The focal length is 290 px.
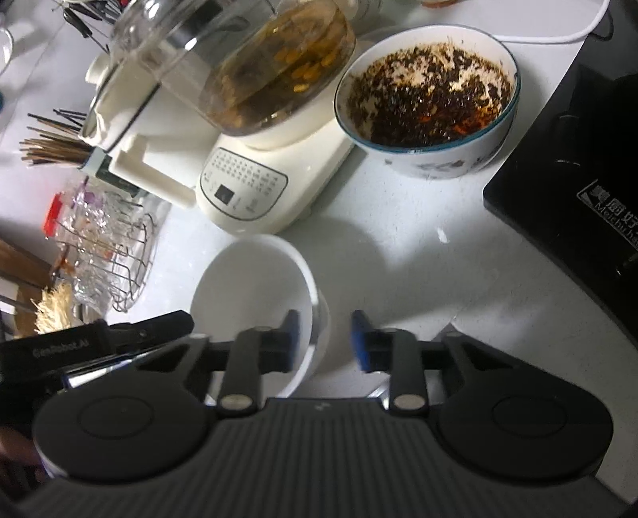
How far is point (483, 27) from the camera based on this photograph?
8.50 inches

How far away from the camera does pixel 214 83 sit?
178mm

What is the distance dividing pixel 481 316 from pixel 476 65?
0.172m

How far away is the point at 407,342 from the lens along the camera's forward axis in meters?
0.086

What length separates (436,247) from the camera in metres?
0.180

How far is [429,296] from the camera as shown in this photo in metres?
0.172

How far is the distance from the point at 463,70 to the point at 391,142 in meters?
0.084

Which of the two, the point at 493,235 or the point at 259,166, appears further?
the point at 259,166

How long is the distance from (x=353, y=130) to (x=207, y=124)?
0.714 feet

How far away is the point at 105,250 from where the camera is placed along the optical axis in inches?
13.12

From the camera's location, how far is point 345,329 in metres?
0.193

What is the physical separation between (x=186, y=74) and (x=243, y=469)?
22.4 centimetres

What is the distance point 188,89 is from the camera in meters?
0.187

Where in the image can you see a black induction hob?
[578,199]

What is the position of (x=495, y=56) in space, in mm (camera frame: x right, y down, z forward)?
(111, -121, 137)

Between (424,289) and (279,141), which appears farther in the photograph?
(279,141)

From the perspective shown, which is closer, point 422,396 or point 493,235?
point 422,396

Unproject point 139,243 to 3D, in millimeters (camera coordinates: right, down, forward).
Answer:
(-280, -2, 384)
